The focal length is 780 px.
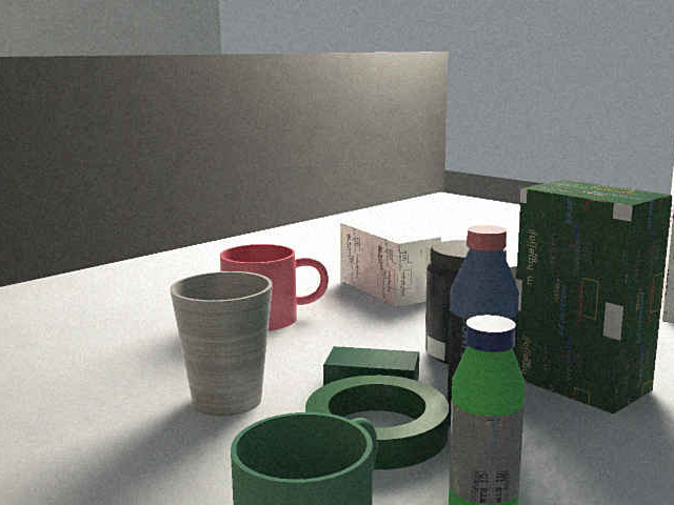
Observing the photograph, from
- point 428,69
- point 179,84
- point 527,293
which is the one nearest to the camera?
point 527,293

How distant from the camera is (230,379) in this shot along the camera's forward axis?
0.629 meters

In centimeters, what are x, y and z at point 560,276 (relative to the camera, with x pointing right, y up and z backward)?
(18.8, -2.0, -64.7)

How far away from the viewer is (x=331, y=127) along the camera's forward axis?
134.3cm

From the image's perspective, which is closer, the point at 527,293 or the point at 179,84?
the point at 527,293

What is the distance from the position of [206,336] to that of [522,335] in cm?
27.7

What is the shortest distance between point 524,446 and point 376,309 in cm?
33.2

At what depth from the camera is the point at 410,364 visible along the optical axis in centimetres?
67.8

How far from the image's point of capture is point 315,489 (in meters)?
0.405

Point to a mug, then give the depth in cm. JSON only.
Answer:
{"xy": [304, 458], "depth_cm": 48.5}

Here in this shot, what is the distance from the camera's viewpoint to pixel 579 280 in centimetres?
63.3

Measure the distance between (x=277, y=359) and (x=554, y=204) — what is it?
0.986 ft

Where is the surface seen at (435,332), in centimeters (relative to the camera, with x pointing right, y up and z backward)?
(9.3, -7.6, -73.3)

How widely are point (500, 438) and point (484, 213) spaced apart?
37.51 inches

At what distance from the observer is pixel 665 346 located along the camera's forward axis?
0.772m

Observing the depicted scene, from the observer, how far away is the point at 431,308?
2.407ft

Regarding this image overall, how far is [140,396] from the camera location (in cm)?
68.1

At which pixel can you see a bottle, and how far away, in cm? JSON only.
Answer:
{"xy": [487, 417], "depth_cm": 47.1}
